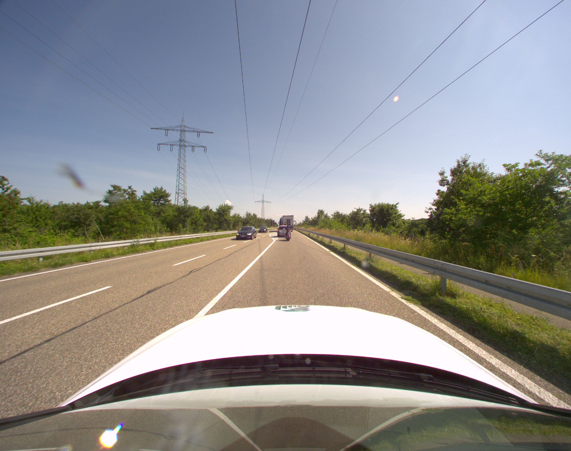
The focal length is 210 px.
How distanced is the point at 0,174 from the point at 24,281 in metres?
16.0

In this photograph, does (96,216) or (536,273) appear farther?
(96,216)

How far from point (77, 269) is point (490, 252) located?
15158mm

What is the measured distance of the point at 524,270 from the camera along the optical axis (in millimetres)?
6046

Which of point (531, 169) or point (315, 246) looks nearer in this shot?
point (531, 169)

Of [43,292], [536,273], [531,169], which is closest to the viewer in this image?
[43,292]

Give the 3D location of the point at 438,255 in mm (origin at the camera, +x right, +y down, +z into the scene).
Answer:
(6452, 1320, 9258)

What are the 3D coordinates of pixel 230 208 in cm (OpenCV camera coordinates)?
(-1240, -330, 4468)

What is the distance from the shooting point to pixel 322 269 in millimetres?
7198

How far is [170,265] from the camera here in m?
8.47

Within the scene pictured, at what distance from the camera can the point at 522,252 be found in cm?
706

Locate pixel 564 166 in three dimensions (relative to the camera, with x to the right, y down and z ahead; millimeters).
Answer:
(9072, -1872, 7051)

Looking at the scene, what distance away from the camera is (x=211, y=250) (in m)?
13.4

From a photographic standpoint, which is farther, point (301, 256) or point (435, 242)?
point (435, 242)

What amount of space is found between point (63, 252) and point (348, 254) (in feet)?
40.4

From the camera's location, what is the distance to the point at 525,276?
5859 mm

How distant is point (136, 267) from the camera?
7.96 metres

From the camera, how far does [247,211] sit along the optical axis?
68279mm

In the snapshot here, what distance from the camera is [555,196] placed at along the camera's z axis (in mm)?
7566

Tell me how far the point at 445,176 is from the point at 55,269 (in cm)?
2634

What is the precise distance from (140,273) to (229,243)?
11968 millimetres

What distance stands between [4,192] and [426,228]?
3511 cm

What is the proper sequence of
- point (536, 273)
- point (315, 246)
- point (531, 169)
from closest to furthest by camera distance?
point (536, 273)
point (531, 169)
point (315, 246)
